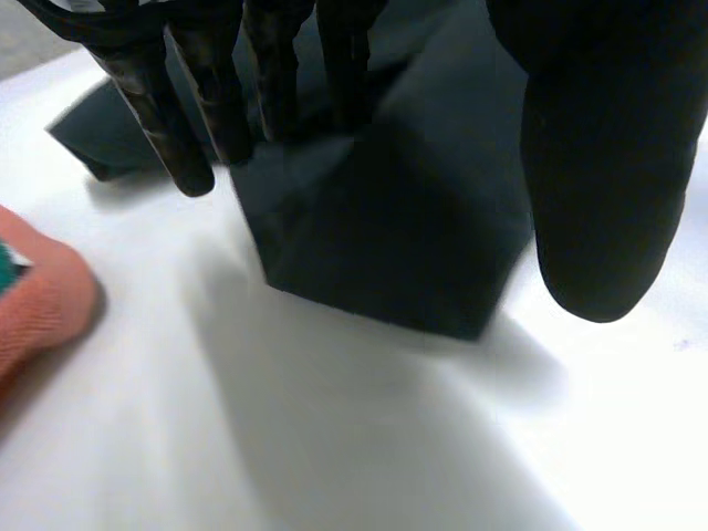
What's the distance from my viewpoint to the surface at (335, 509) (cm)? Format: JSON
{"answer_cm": 13.5}
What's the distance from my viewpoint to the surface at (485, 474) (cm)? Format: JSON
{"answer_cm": 13.4}
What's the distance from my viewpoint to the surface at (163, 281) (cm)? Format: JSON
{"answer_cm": 20.5}
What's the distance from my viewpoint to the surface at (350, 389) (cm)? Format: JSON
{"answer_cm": 15.7}
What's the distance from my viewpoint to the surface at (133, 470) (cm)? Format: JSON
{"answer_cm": 15.1}
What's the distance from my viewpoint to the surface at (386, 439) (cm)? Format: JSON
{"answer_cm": 14.5}
